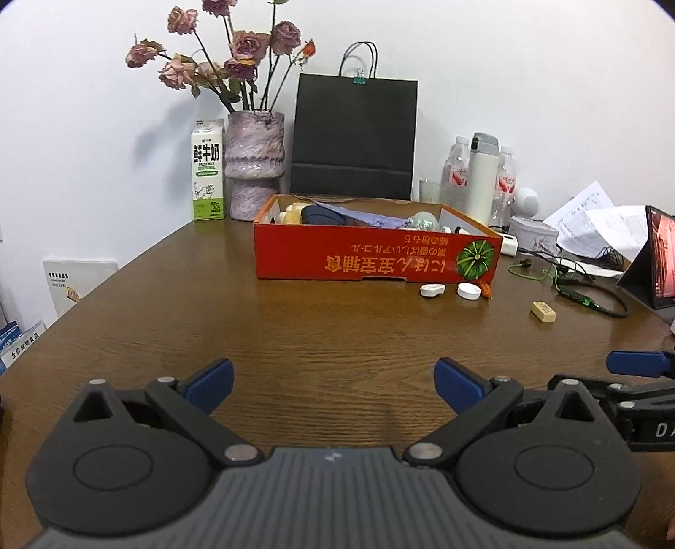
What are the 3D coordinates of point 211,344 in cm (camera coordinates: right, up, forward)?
(-11.0, -5.4, 26.0)

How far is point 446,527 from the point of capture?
0.038m

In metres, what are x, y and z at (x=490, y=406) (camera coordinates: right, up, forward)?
(0.043, -0.035, 0.076)

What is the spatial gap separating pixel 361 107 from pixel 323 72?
6.56 inches

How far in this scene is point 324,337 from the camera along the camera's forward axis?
282 mm

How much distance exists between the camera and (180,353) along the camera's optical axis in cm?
24.3

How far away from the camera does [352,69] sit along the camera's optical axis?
62.1 cm

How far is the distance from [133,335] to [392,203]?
484mm

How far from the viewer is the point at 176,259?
1.451 ft

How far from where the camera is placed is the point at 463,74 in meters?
0.611

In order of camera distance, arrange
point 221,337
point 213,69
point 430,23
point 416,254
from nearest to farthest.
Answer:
point 221,337 < point 416,254 < point 213,69 < point 430,23

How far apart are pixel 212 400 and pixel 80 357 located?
0.696 feet

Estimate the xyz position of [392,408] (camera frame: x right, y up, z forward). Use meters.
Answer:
(0.040, -0.087, 0.205)

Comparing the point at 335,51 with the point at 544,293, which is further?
the point at 335,51

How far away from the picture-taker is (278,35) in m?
0.441

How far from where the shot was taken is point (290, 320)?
30.4 centimetres

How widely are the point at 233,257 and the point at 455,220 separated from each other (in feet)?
1.247

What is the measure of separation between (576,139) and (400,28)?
0.585 m

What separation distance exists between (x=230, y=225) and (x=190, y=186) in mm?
234

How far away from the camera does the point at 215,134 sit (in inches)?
23.47

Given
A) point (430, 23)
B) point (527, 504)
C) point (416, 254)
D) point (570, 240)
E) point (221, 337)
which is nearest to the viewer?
point (527, 504)

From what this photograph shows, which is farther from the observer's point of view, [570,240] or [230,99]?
[570,240]

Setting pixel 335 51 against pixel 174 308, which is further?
pixel 335 51
